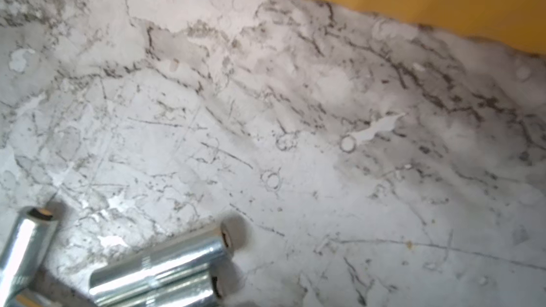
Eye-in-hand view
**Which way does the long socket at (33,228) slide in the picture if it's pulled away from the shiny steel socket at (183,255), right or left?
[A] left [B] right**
[A] left

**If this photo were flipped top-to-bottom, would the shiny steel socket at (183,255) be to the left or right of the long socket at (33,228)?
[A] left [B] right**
[B] right

